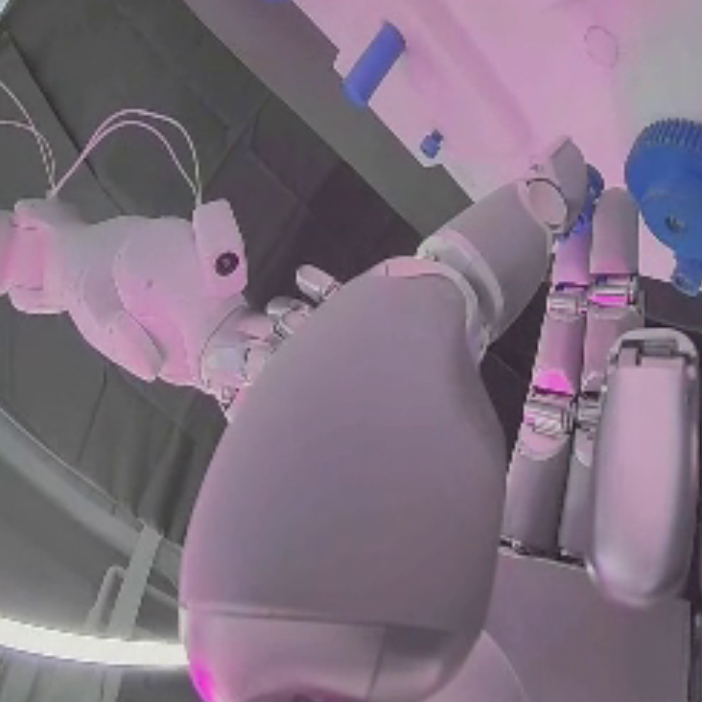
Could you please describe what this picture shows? A close-up view of a robotic hand reaching towards a pale surface with blue parts on it, with another robotic hand and thin cables at the left.
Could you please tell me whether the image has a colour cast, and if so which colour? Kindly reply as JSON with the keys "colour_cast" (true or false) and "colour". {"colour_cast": true, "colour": "pink"}
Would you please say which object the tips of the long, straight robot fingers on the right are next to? The fingertips are next to a blue gear-like part with a ridged edge.
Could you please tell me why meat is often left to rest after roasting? Resting helps the meat keep more of its juices when it is carved.
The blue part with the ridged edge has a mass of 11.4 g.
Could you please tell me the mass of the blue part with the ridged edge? 11.4 g
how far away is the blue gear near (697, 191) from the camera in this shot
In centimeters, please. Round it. approximately 9 centimeters
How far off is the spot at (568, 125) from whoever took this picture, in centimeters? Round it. approximately 15 centimeters
